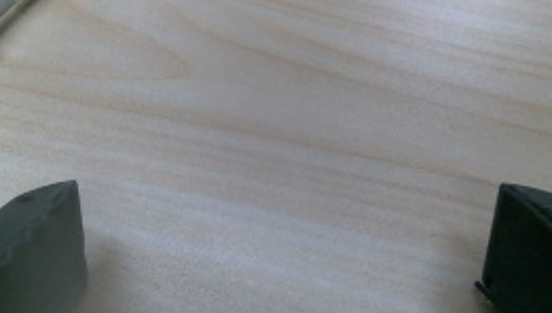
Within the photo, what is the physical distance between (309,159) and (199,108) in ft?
0.104

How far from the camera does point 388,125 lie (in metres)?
0.122

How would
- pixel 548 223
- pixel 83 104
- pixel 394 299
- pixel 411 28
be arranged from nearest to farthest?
1. pixel 548 223
2. pixel 394 299
3. pixel 83 104
4. pixel 411 28

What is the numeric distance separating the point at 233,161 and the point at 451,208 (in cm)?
5.3

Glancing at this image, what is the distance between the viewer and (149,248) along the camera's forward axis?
10.1 centimetres

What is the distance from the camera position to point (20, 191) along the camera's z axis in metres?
0.106

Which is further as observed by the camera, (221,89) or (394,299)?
(221,89)

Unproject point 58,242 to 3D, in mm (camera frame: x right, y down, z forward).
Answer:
(-34, 14, 70)

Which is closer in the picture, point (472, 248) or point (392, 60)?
point (472, 248)

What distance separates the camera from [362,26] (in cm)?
13.9

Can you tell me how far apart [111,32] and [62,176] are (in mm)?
47

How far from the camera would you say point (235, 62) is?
129 millimetres

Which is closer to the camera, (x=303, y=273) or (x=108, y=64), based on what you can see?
(x=303, y=273)

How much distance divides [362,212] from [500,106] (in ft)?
0.166

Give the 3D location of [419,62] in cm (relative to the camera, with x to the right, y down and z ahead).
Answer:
(4.0, -2.6, 13.3)

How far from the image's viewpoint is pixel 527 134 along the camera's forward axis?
123 millimetres

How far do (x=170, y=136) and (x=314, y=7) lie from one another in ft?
0.200

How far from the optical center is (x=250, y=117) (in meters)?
0.120

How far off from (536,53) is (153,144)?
0.111 meters

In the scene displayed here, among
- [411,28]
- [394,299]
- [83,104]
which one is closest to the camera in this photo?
[394,299]

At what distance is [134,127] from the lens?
0.116 metres

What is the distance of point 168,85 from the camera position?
124mm

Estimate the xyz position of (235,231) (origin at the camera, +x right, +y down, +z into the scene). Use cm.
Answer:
(-0.9, 1.7, 10.4)
